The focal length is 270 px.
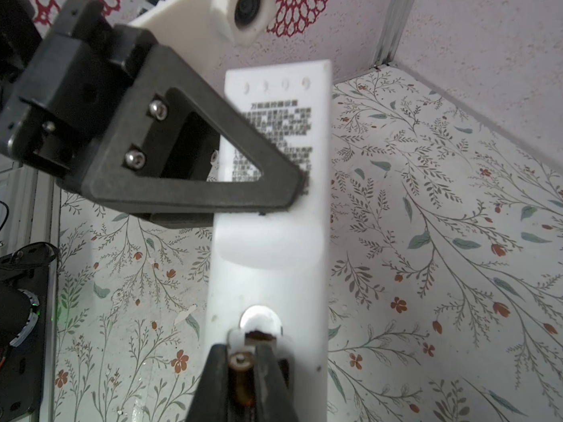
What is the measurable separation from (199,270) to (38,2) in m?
0.413

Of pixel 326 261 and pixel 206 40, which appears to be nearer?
pixel 326 261

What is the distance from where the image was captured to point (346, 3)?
558 mm

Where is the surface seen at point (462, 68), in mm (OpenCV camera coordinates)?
(332, -251, 553)

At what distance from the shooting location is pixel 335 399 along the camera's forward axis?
10.68 inches

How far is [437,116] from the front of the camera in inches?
20.52

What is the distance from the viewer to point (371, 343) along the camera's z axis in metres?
0.302

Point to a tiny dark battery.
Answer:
(239, 360)

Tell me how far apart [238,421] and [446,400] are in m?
0.277

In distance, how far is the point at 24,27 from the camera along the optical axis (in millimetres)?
103

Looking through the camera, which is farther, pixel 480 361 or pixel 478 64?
pixel 478 64

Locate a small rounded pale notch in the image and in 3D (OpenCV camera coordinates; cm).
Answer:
(255, 316), at (-1.0, 3.7, 10.0)

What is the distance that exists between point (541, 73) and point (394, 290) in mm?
405

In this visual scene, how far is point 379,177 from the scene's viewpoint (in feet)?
1.425

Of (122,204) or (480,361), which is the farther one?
(480,361)

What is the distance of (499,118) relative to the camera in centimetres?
53.2

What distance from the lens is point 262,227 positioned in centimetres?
10.6

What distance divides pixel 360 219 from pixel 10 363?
1.464 ft

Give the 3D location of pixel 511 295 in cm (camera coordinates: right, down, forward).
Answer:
(25.1, 8.7, 34.1)
